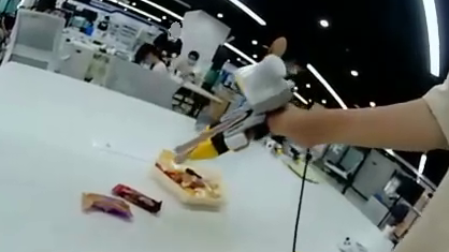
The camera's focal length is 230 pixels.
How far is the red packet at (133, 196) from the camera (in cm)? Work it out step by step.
Real size ≈ 9.5 cm
Edges: (114, 187), (160, 209)
Size in pixels = √((160 − 114)² + (209 − 187)²) = 51 px
Distance = focal length × real size / size in pixels = 230 × 9.5 / 51 = 42.8 cm
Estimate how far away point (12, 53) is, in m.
1.251
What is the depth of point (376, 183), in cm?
429.8
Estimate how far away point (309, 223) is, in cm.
72.5
